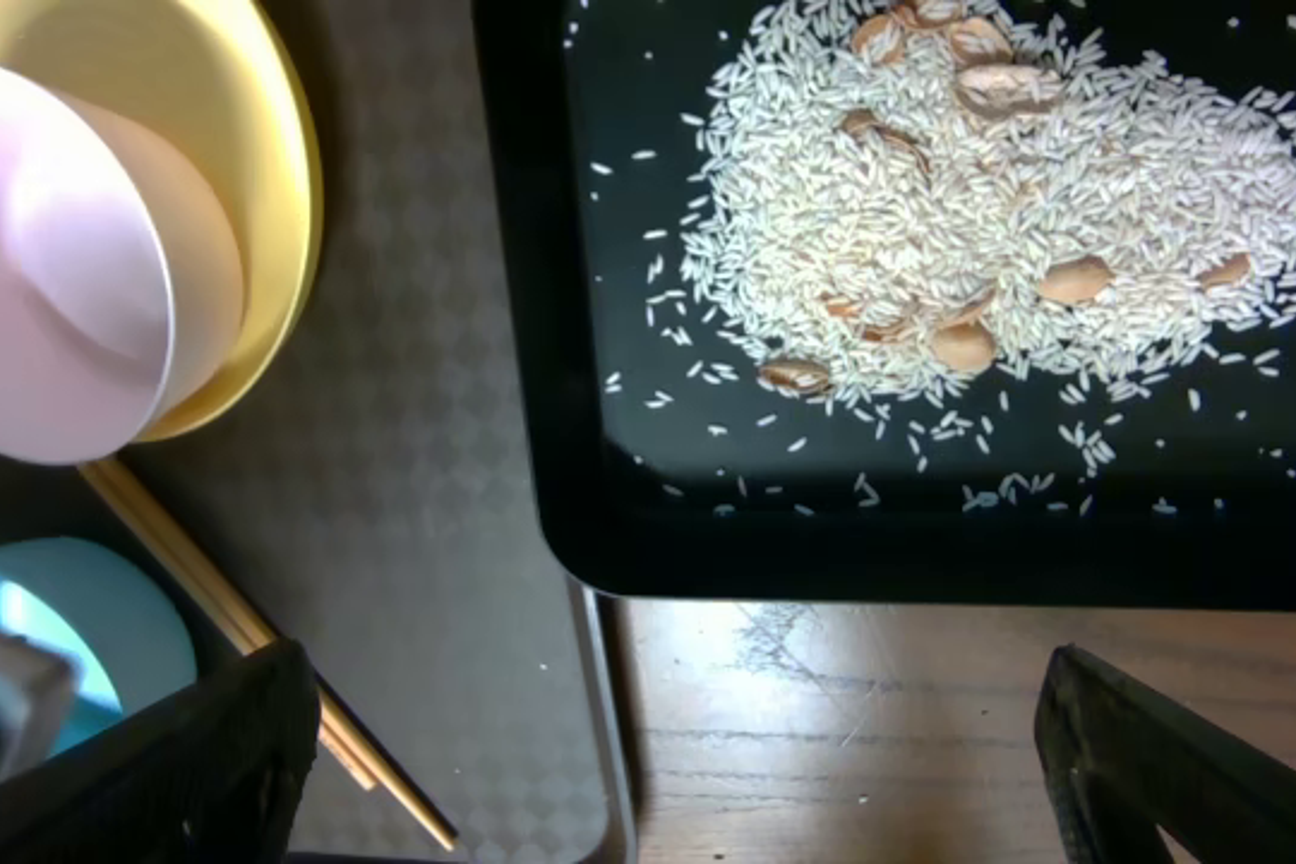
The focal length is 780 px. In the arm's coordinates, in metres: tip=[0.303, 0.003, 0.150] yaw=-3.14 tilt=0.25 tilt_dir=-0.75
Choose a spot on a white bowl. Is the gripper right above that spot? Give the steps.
White bowl: pixel (75, 265)
Spot straight below the gripper: (761, 413)
Error right in the picture ~ -0.245 m
Error up in the picture ~ 0.041 m
Picture right, in the arm's axes = (cos(yaw), sin(yaw)) = (cos(-3.14), sin(-3.14)) = (-1.000, -0.002)
Picture up, in the arm's axes = (-sin(yaw), cos(yaw)) = (0.002, -1.000)
Move = error right * picture right + error up * picture up = -0.245 * (-1.000, -0.002) + 0.041 * (0.002, -1.000) = (0.245, -0.041) m
Target = tip + move = (0.303, 0.003) + (0.245, -0.041) = (0.548, -0.038) m
Length of the move = sqrt(0.245**2 + (-0.041)**2) = 0.248 m
Lined up (within 0.02 m)? 0.248 >= 0.02, so no
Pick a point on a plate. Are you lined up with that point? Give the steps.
Plate: pixel (176, 61)
Spot straight below the gripper: (761, 413)
Error right in the picture ~ -0.191 m
Error up in the picture ~ 0.107 m
Picture right, in the arm's axes = (cos(yaw), sin(yaw)) = (cos(-3.14), sin(-3.14)) = (-1.000, -0.002)
Picture up, in the arm's axes = (-sin(yaw), cos(yaw)) = (0.002, -1.000)
Move = error right * picture right + error up * picture up = -0.191 * (-1.000, -0.002) + 0.107 * (0.002, -1.000) = (0.191, -0.107) m
Target = tip + move = (0.303, 0.003) + (0.191, -0.107) = (0.494, -0.104) m
Length of the move = sqrt(0.191**2 + (-0.107)**2) = 0.219 m
Lined up (within 0.02 m)? 0.219 >= 0.02, so no
